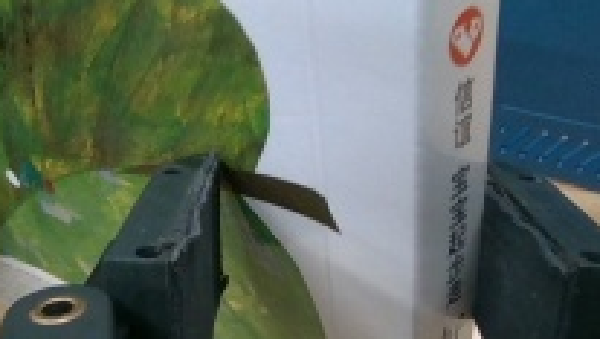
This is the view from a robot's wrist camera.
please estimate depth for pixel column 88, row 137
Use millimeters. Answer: 128mm.
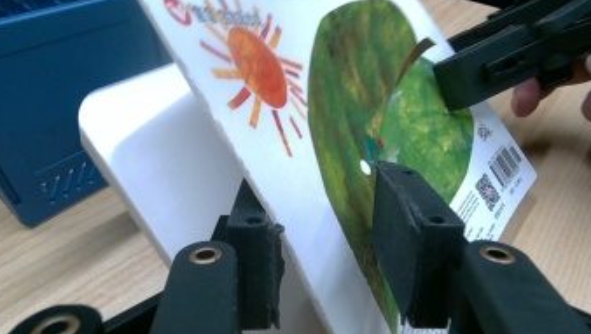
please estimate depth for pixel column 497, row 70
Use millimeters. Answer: 170mm.
